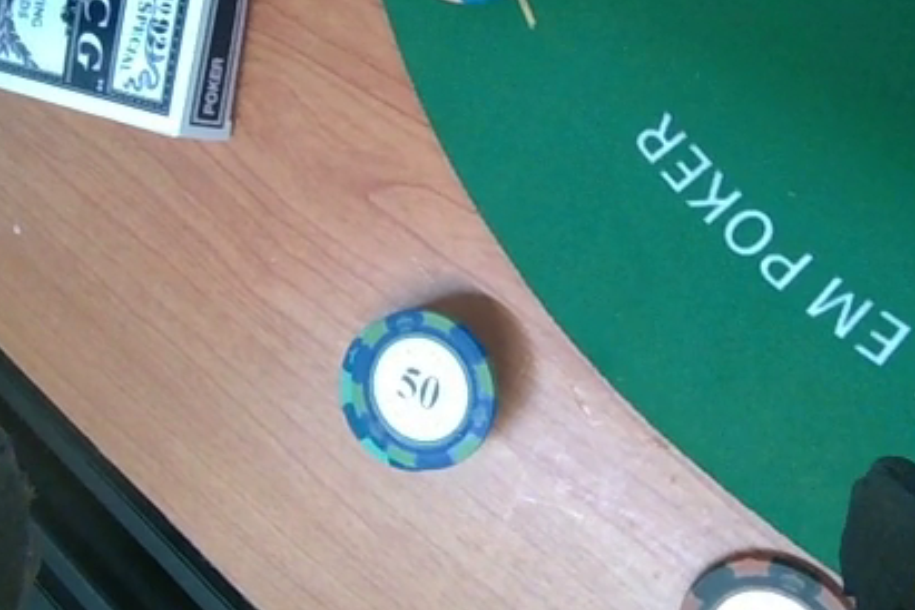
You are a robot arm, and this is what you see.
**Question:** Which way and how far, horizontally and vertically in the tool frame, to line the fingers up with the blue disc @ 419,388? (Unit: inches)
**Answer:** 0.2 in to the left and 2.7 in down

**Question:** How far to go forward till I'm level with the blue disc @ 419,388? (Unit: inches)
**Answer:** 4.1 in

